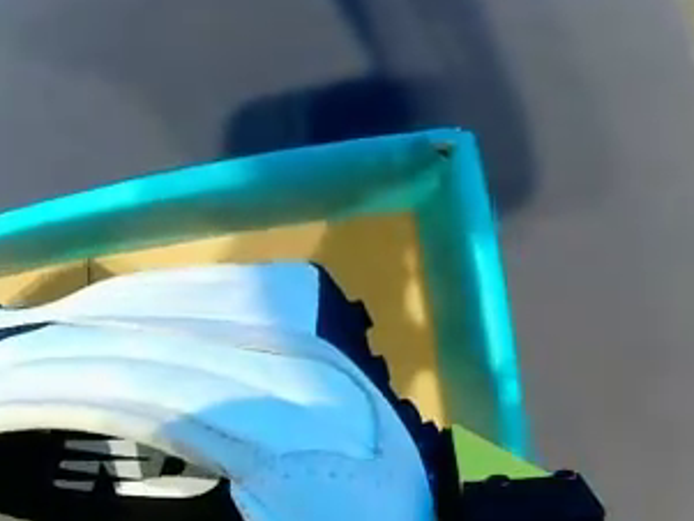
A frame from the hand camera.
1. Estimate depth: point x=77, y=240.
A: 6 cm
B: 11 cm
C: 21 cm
C
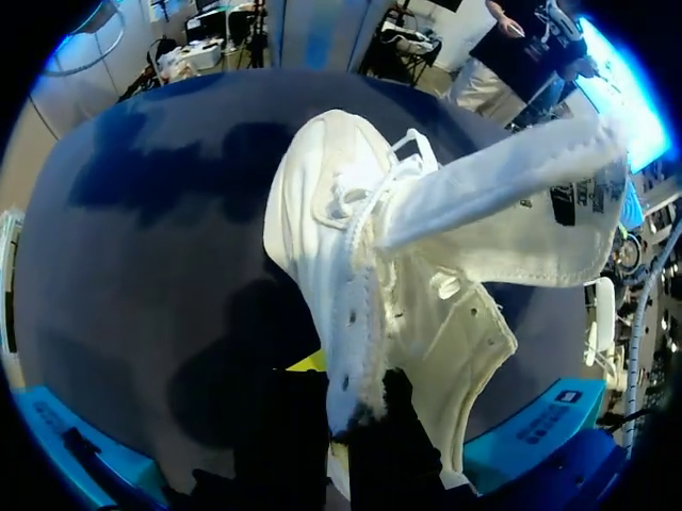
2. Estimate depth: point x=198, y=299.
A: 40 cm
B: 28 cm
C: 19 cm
C
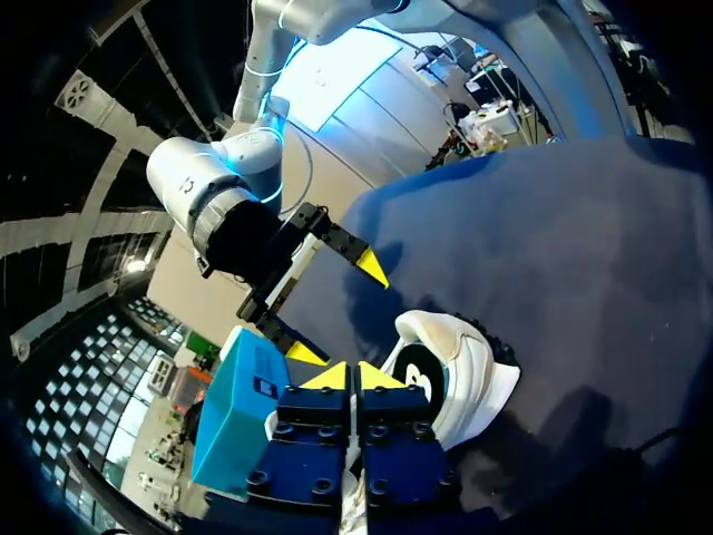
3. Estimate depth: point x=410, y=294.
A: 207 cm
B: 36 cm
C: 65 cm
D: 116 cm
B
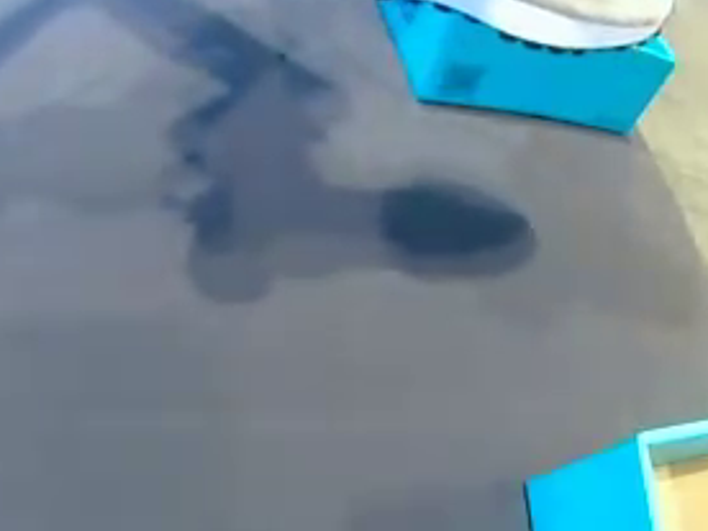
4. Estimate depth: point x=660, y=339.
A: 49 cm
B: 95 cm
A
